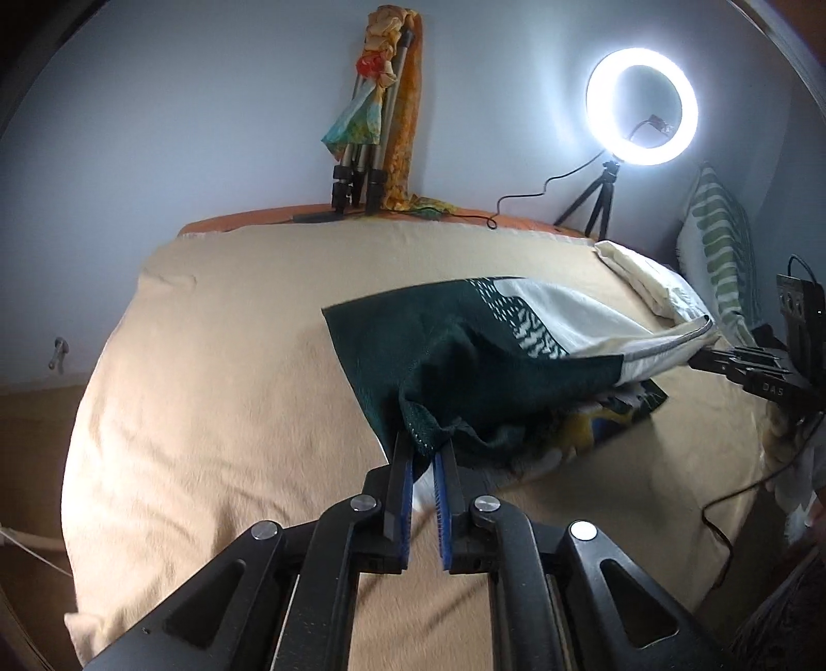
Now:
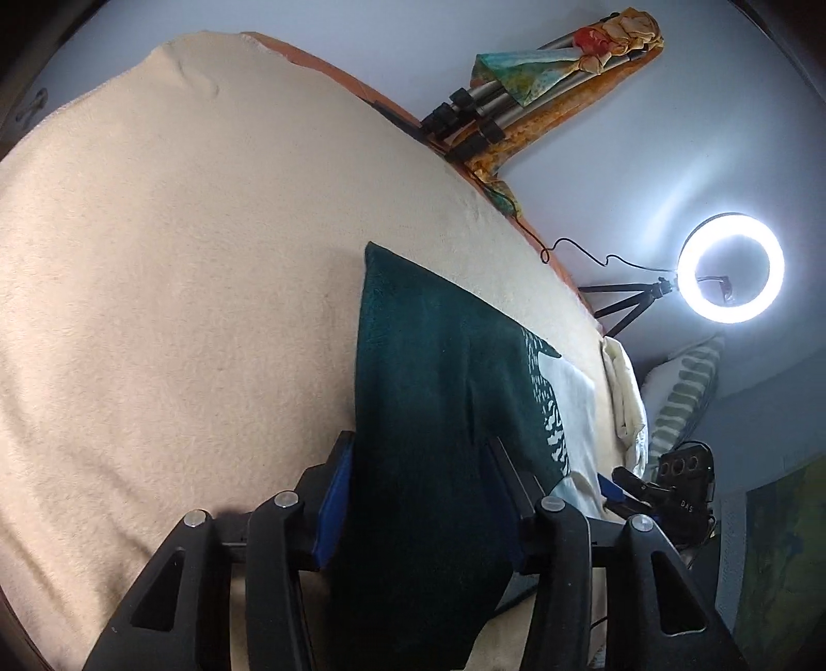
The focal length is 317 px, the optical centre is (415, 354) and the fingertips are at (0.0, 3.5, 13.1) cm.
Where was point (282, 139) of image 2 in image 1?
[244, 284]
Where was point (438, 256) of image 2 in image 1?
[372, 286]
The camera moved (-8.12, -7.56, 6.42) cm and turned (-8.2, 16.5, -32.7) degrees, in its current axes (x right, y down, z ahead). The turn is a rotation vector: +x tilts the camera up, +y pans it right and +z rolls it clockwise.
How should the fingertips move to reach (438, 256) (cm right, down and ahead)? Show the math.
Same point in image 1: (372, 286)
Lens distortion: small
Corrected for the turn = (372, 286) rotated by (8.2, -16.5, 32.7) degrees = (338, 191)
Disparity in x = 338 - 438 = -100 px
Pixels from centre = 338 - 415 = -77 px
Depth = (focal length × move right - pixels from centre × move ahead) / disparity = (317 × (-8.12) - (-77) × 6.42) / (-100) = (-2574.04 - (-494.34)) / (-100) = -2079.7 / (-100) = 20.8 cm
Right of the camera ≈ 1.5 cm
Down from the camera ≈ -6.7 cm
Offset = (right, down, depth) - fingertips = (1.5, -6.7, 20.8) - (0.0, 3.5, 13.1) = (1.5, -10.2, 7.7) cm
Would closing now pinch that exact spot? no
